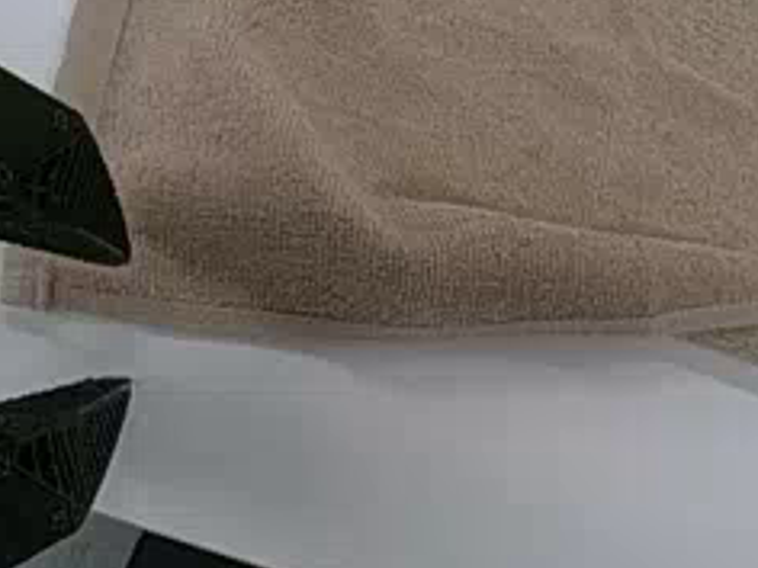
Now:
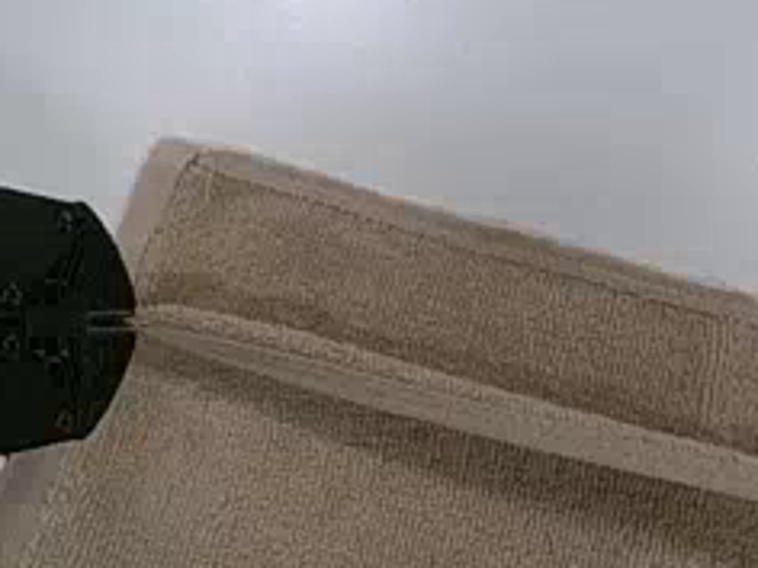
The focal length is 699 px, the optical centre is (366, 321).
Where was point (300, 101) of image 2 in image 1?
out of view
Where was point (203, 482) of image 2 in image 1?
out of view
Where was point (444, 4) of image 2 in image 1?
out of view
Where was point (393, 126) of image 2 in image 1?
out of view
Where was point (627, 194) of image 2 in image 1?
out of view
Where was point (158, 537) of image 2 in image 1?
out of view
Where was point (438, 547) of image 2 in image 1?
out of view
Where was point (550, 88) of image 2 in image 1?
out of view
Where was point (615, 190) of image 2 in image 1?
out of view
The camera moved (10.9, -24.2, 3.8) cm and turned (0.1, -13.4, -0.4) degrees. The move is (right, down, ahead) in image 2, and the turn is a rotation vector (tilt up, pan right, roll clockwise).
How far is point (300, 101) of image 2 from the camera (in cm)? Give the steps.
Match in image 1: out of view, so can't triangulate
Depth by eye ≈ 24.6 cm
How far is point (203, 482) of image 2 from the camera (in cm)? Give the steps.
Match in image 1: out of view, so can't triangulate
Depth by eye ≈ 21.6 cm
